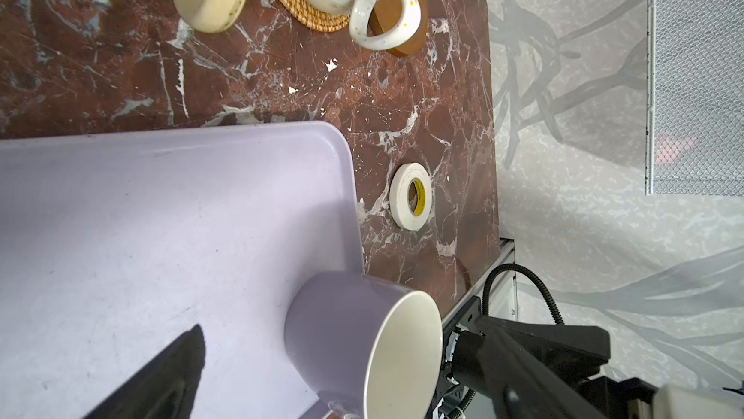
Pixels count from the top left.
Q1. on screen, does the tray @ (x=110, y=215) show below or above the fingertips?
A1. above

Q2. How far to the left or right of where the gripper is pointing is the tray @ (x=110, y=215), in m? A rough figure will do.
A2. 0.12m to the left

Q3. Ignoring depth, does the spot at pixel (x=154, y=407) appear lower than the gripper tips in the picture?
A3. yes

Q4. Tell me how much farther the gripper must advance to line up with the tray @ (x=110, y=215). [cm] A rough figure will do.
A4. about 6cm

